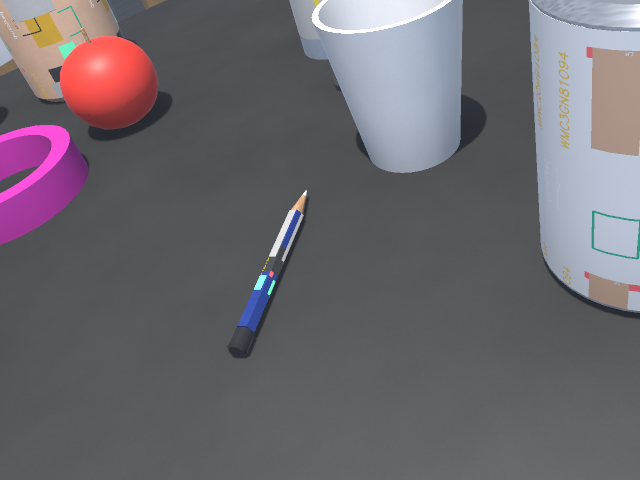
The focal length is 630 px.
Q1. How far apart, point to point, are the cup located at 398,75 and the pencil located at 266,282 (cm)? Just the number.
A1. 10.6

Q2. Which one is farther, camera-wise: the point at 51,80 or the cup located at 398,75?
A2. point at 51,80

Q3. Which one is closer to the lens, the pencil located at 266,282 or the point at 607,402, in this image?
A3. point at 607,402

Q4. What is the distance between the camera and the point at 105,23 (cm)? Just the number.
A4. 49.9

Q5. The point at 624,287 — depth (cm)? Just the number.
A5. 20.8

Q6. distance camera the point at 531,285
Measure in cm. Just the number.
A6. 23.9

